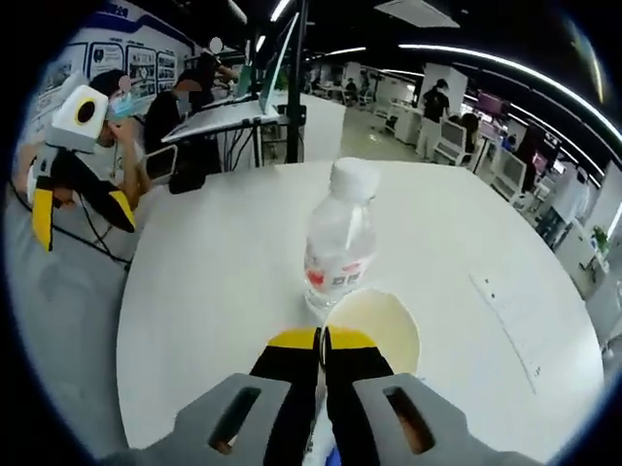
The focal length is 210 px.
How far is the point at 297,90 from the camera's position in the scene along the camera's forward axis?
455 millimetres

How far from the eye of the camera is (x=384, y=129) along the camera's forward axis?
13.328ft

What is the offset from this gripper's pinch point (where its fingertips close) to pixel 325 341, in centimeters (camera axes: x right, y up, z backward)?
(-0.9, 0.2, 3.3)

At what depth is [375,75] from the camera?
4027mm

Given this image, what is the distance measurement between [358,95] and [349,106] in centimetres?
39.8

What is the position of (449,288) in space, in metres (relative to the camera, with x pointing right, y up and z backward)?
(0.205, -0.083, -0.273)

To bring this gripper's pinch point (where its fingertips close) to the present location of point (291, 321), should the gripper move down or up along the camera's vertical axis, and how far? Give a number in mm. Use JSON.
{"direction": "down", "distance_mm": 44}

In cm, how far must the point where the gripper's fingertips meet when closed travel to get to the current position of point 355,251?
5.2

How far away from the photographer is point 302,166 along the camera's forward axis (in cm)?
52.2

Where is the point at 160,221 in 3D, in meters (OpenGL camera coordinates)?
(-0.320, 0.030, -0.320)

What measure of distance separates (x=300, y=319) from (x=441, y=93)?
11.564ft

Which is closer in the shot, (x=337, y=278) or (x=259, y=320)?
(x=337, y=278)

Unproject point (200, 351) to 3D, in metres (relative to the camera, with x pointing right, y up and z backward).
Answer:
(-0.136, -0.130, -0.176)

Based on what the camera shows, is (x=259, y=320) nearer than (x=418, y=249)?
Yes

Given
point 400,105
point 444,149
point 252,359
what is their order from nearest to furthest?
point 252,359, point 444,149, point 400,105

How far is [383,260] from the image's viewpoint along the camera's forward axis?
0.31m

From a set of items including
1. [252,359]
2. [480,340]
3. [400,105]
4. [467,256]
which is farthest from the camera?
[400,105]

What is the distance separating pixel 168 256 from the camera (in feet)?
0.87

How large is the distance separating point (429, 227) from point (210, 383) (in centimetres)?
44.6

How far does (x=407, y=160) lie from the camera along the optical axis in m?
2.84

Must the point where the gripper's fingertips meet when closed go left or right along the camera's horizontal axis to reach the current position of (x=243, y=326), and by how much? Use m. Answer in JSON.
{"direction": "left", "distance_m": 0.101}

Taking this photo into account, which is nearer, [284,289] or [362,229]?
[362,229]

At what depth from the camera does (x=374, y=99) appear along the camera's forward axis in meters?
4.32

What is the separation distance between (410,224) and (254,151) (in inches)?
58.50

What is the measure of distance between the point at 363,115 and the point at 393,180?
4.78 metres

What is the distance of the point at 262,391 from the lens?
4.9 centimetres

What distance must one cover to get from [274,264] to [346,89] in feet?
18.62
